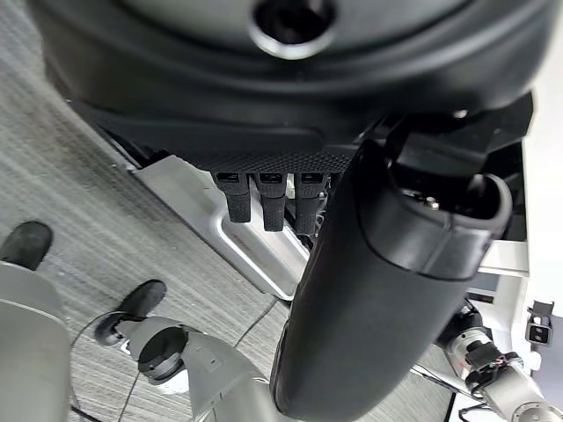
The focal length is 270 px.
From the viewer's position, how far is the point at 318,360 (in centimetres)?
8.3

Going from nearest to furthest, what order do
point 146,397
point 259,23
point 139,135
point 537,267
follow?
1. point 259,23
2. point 139,135
3. point 537,267
4. point 146,397

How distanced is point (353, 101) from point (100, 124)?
6.1cm

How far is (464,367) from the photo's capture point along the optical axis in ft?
1.202

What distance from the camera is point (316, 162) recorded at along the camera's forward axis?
0.287ft

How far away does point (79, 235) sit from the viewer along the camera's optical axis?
0.576 m

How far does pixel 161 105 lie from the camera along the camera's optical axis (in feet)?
0.182

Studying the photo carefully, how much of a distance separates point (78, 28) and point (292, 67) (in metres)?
0.038

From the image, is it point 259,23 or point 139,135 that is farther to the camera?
point 139,135

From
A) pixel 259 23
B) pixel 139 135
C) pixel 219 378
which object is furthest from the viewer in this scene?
pixel 219 378

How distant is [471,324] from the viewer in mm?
391

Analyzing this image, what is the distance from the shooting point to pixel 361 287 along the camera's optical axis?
0.222ft

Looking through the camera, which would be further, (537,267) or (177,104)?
(537,267)

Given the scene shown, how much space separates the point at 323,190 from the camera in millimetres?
138

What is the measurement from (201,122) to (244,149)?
1.4 centimetres

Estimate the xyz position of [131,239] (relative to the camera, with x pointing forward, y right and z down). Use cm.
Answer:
(63.4, -38.6, 4.4)

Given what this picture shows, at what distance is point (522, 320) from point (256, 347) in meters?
0.746

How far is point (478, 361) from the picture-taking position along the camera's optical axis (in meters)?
0.350

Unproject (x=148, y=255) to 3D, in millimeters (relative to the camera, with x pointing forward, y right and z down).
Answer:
(659, -360, 84)

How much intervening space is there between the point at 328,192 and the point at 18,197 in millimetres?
662

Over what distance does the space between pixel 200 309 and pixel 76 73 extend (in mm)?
794

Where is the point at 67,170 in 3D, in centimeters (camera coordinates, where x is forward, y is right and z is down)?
(55.0, -46.7, -10.3)

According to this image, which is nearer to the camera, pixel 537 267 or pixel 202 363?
pixel 202 363
